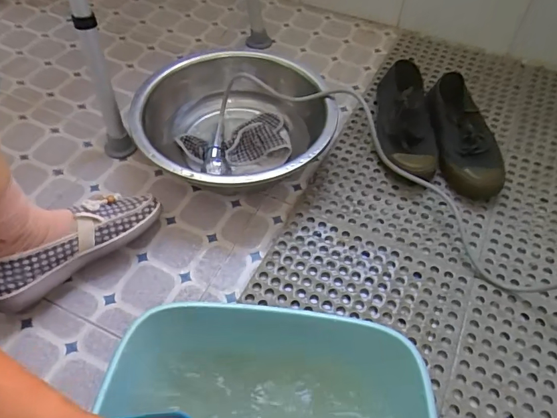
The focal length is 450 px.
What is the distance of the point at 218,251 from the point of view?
67.7 centimetres

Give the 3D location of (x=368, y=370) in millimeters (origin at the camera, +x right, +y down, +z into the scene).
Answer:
(96, 172, 480)

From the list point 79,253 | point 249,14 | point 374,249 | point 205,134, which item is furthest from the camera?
point 249,14

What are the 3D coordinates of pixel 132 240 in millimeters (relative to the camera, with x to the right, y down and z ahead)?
(-213, 45, 655)

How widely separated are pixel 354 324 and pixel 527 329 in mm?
294

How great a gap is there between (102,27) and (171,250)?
67.6 cm

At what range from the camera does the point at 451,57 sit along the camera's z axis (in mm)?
1007

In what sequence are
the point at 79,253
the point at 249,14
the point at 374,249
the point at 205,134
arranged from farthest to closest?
the point at 249,14
the point at 205,134
the point at 374,249
the point at 79,253

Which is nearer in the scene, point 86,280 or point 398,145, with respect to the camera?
point 86,280

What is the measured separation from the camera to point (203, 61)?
33.01 inches

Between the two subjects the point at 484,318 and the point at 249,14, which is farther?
the point at 249,14

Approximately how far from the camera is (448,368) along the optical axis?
573 millimetres

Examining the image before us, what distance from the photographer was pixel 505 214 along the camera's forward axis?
735mm

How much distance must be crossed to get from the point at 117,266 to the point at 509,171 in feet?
2.21

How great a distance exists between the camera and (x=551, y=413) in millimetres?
540

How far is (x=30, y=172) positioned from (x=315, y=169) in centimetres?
49.5

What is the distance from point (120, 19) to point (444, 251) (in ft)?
3.07

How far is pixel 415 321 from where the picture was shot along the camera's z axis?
2.001 feet

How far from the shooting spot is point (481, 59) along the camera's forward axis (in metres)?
1.01

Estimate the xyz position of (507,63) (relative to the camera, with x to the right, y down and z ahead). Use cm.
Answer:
(51.2, -32.4, 100.3)

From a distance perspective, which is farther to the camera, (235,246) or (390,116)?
(390,116)

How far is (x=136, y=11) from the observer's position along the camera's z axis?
1122mm

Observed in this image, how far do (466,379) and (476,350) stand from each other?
4.3cm
